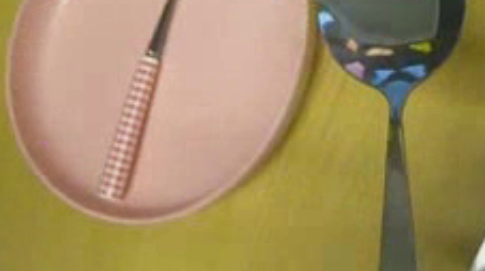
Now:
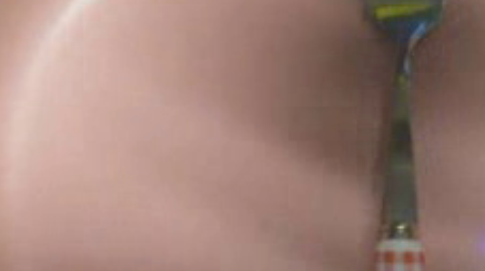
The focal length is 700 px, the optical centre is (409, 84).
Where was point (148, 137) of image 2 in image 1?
[81, 72]
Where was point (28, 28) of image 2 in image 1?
[28, 43]
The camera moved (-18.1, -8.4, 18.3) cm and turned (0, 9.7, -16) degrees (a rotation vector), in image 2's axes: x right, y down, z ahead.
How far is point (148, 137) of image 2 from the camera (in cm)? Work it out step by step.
In image 1: (81, 72)
Lens distortion: too large to triangulate
Estimated depth ≈ 16.0 cm
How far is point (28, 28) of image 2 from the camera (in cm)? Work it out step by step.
In image 1: (28, 43)
Lens distortion: too large to triangulate
Estimated depth ≈ 15.6 cm
